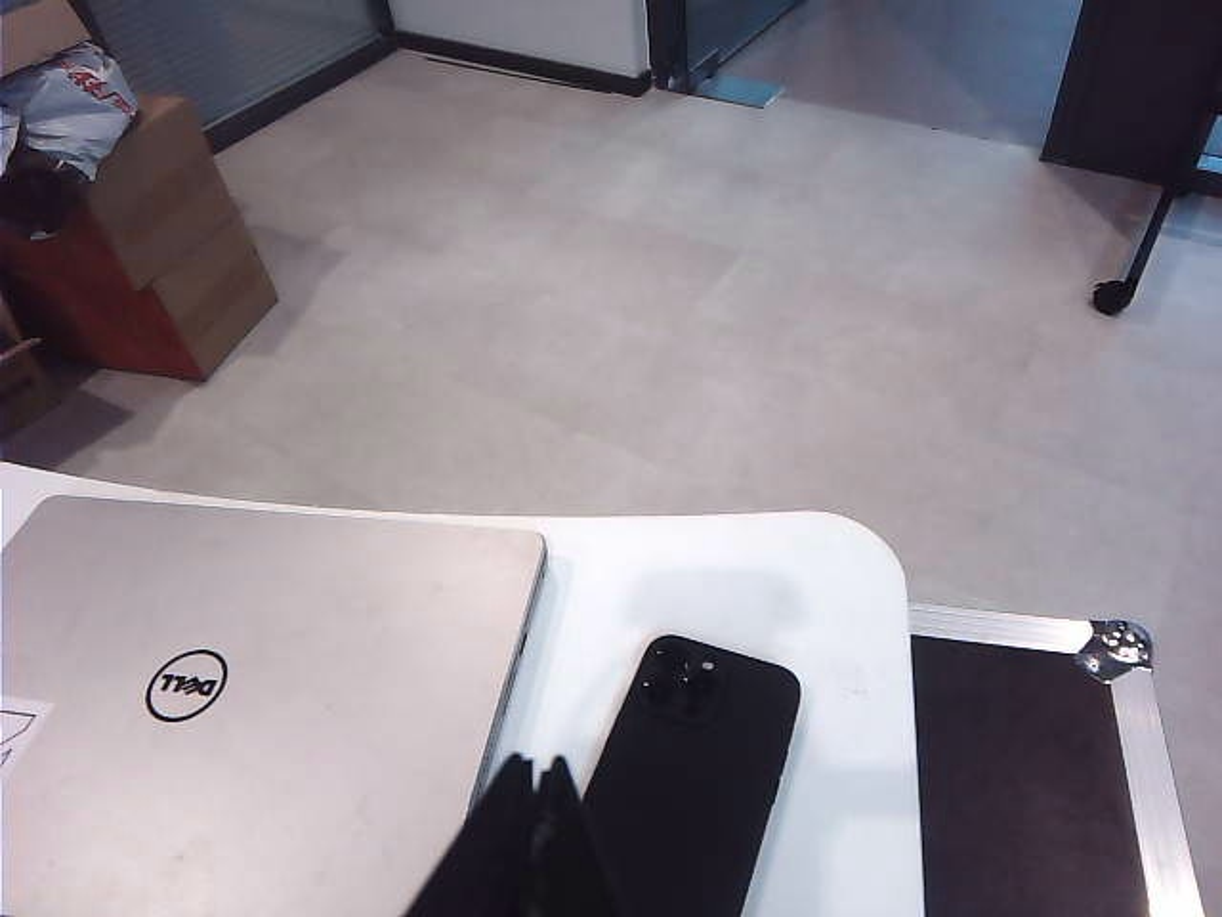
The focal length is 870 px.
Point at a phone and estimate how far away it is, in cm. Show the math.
Location: (680, 793)
Edges: (597, 760), (770, 810)
Apparent size = √((770 - 597)² + (810 - 760)²) = 180 px
Physical size ≈ 8.0 cm
Depth = focal length × physical size / apparent size = 870 × 8.0 / 180 = 38.7 cm
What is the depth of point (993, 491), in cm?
137.5
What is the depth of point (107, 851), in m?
0.386
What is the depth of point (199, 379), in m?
1.743
